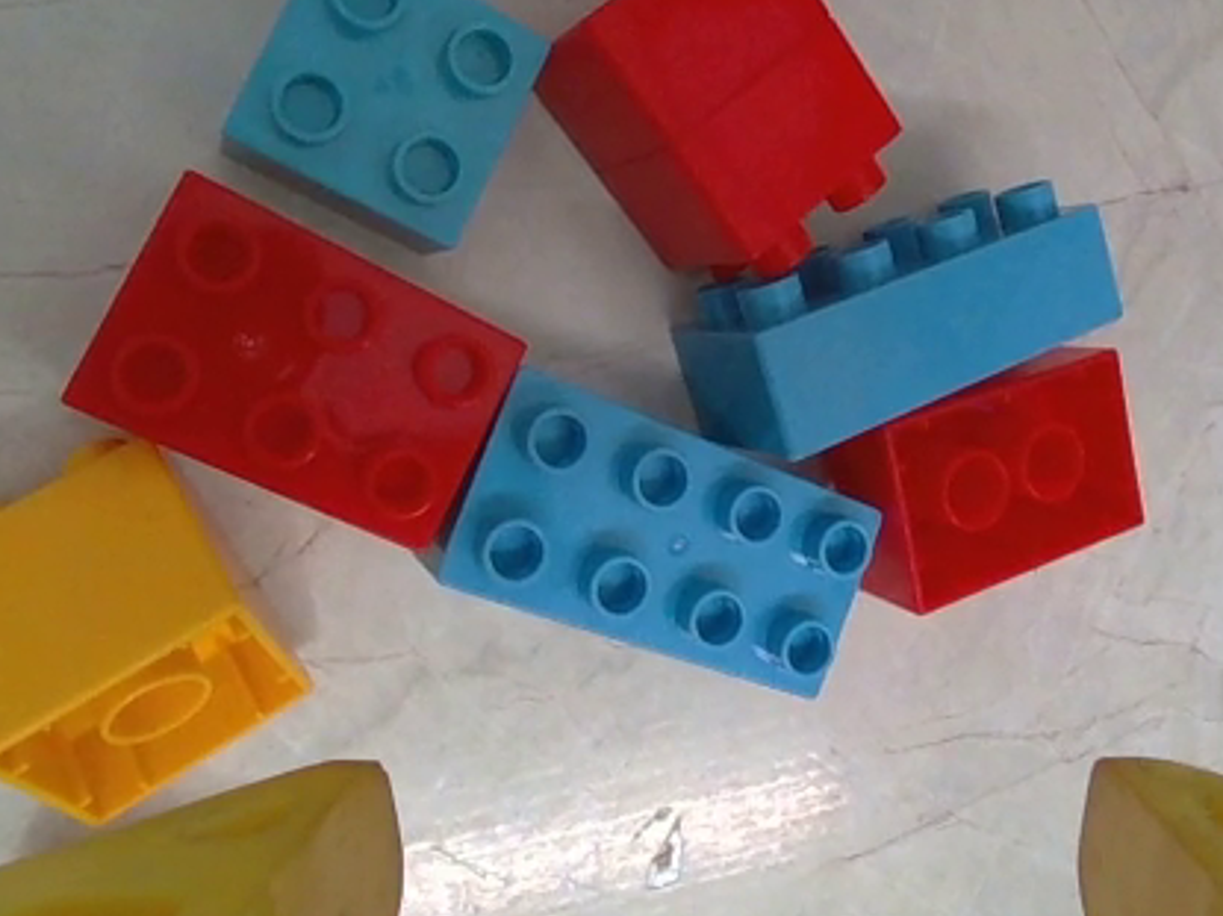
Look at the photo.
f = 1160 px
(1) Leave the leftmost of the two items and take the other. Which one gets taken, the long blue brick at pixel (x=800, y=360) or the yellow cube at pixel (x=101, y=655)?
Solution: The long blue brick
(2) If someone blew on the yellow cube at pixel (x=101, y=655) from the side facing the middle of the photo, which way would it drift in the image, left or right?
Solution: Left
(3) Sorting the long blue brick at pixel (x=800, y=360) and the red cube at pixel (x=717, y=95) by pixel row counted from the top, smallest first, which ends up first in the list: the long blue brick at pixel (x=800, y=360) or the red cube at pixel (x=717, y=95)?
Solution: The red cube
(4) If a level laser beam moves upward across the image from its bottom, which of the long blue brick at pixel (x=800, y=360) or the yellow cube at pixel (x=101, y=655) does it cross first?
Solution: The yellow cube
